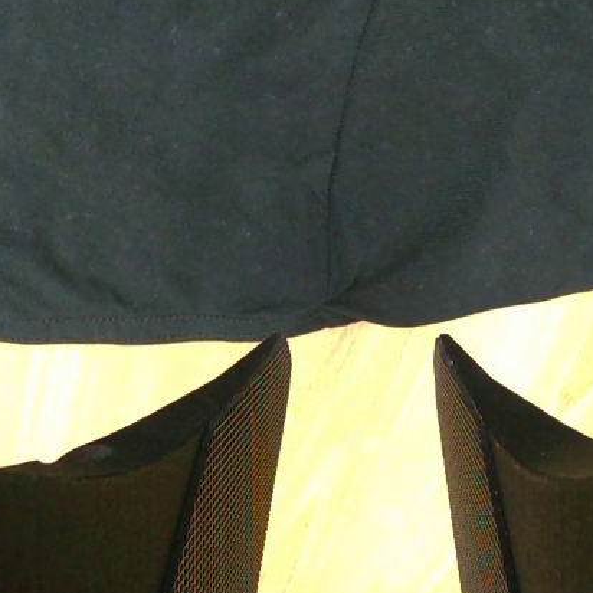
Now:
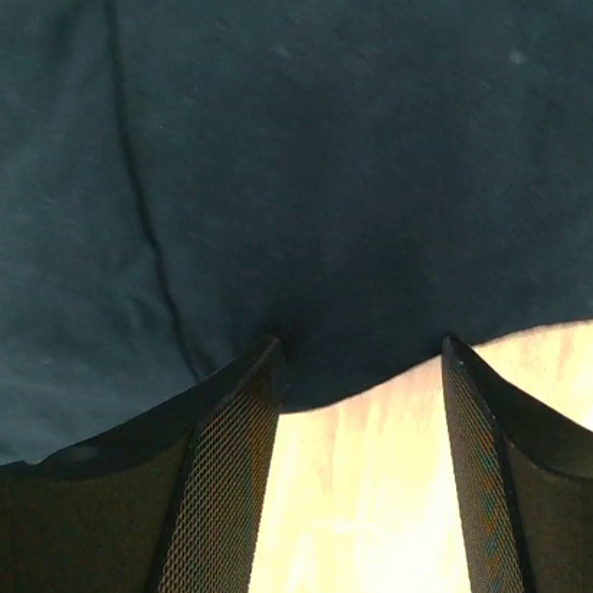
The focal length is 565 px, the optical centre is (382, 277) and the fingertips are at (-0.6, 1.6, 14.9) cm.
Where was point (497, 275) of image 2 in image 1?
[577, 238]
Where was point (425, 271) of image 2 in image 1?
[525, 225]
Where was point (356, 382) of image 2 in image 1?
[444, 312]
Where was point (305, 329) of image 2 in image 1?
[421, 252]
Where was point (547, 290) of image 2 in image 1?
out of view
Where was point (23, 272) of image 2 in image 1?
[222, 150]
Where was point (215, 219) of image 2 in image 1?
[388, 143]
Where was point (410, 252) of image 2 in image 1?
[521, 206]
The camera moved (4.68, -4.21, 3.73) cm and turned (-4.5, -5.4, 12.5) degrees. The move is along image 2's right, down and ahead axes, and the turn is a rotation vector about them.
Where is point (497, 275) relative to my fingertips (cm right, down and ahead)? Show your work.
Same point in image 1: (577, 238)
Lens distortion: small
With the camera's turn undone = (577, 238) rotated by (4.5, 5.4, -12.5) degrees = (622, 142)
Shift in y = 142 − 275 = -133 px
Pixels from centre = 142 − 277 = -135 px
Depth = (focal length × move down − pixels from centre × move ahead) ÷ shift = (565 × (-4.21) − (-135) × 3.73) ÷ (-133) = (-2378.65 − (-503.55)) ÷ (-133) = -1875.1 ÷ (-133) = 14.1 cm
Right of the camera = (x − centre x) × depth ÷ focal length = (497 − 382) × 14.1 ÷ 565 = 2.9 cm
Down from the camera = (y − centre y) × depth ÷ focal length = (275 − 277) × 14.1 ÷ 565 = 0.0 cm
Offset = (right, down, depth) − fingertips = (2.9, 0.0, 14.1) − (-0.6, 1.6, 14.9) = (3.5, -1.6, -0.8) cm
Would closing now pinch that exact spot? maybe
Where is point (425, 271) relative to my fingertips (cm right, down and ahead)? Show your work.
Same point in image 1: (525, 225)
Lens distortion: small
With the camera's turn undone = (525, 225) rotated by (4.5, 5.4, -12.5) degrees = (565, 141)
Shift in x = 565 − 425 = 140 px
Pixels from centre = 565 − 382 = 183 px
Depth = (focal length × move right − pixels from centre × move ahead) ÷ shift = (565 × 4.68 − 183 × 3.73) ÷ 140 = (2644.2 − 682.59) ÷ 140 = 1961.61 ÷ 140 = 14.0 cm
Right of the camera = (x − centre x) × depth ÷ focal length = (425 − 382) × 14.0 ÷ 565 = 1.1 cm
Down from the camera = (y − centre y) × depth ÷ focal length = (271 − 277) × 14.0 ÷ 565 = -0.1 cm
Offset = (right, down, depth) − fingertips = (1.1, -0.1, 14.0) − (-0.6, 1.6, 14.9) = (1.7, -1.7, -0.9) cm
Would closing now pinch that exact spot? no
